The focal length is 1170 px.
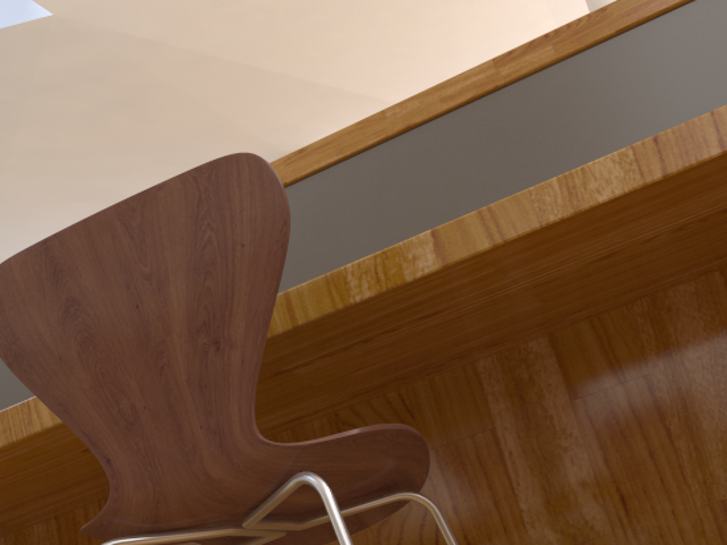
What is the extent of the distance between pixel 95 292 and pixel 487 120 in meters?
0.85

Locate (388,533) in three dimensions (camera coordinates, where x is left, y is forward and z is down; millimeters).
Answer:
(-38, 1748, 395)

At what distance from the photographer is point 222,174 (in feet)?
3.94

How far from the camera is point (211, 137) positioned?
7635 millimetres

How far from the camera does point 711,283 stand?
1.64 meters

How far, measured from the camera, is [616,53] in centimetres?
181

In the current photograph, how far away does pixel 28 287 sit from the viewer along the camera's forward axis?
1.27 m

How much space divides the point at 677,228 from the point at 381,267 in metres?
0.36

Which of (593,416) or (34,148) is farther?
(34,148)

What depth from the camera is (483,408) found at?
1.73m

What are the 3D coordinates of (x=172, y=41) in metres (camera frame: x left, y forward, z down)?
(1.00, 6.20, -1.20)

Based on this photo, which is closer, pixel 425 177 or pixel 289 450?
pixel 289 450

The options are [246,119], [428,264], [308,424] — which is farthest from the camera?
[246,119]

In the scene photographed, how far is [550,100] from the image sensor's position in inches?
72.5

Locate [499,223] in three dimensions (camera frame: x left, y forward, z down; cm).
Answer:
(-15, 130, -5)

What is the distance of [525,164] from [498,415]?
15.7 inches

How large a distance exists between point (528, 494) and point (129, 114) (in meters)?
5.82

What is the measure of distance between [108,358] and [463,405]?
0.68 meters

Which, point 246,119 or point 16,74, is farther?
point 246,119

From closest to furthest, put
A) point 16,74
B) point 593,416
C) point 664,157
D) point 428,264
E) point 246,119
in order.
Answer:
point 664,157 → point 428,264 → point 593,416 → point 16,74 → point 246,119

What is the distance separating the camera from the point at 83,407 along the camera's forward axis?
123 centimetres

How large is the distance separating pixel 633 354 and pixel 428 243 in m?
0.48

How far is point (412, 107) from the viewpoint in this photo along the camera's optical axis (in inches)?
75.9
